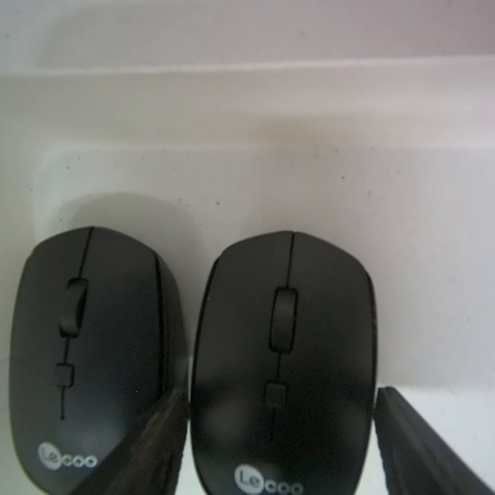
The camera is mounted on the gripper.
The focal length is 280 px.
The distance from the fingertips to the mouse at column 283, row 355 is 2.4 cm.
